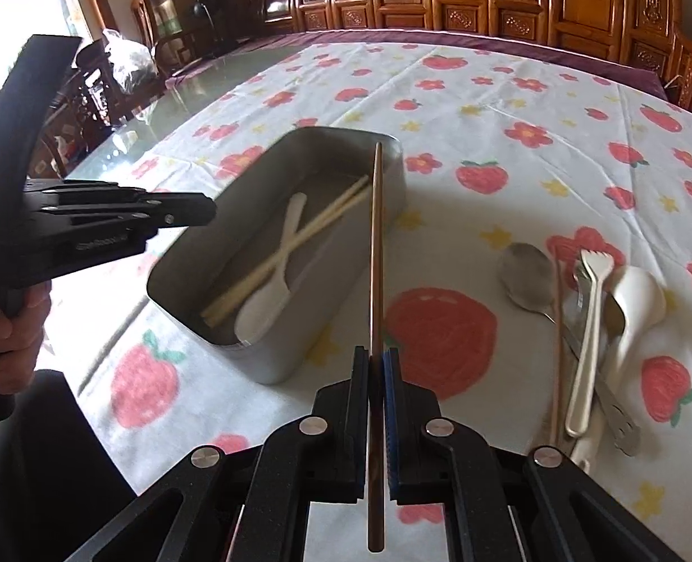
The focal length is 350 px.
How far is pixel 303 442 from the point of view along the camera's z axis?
7.5cm

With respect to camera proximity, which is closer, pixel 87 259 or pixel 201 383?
pixel 87 259

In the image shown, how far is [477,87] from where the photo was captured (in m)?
0.418

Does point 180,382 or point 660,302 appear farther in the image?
point 180,382

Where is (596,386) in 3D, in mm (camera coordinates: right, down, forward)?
(147, 64, 159)

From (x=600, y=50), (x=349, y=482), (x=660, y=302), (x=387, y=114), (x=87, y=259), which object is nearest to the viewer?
(x=349, y=482)

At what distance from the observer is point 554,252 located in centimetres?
23.0

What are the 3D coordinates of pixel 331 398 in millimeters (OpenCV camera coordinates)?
(-5, 34, 96)

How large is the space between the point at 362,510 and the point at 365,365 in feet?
0.357

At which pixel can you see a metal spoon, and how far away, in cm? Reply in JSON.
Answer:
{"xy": [527, 277], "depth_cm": 22.1}

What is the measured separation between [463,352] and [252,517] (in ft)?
0.575

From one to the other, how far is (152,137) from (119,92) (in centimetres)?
126.3

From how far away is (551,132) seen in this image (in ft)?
1.063

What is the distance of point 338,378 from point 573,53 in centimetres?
121.3

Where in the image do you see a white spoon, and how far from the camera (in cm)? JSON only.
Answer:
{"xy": [636, 311], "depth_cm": 16.4}

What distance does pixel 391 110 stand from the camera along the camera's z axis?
1.323ft

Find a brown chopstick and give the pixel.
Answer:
(376, 255)

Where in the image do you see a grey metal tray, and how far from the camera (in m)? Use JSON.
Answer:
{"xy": [192, 260], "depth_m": 0.259}

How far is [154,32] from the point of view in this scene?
4.295 feet

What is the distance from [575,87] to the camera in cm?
39.2

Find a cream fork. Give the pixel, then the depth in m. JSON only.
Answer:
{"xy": [591, 333], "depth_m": 0.174}

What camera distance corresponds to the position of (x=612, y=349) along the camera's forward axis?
0.172m
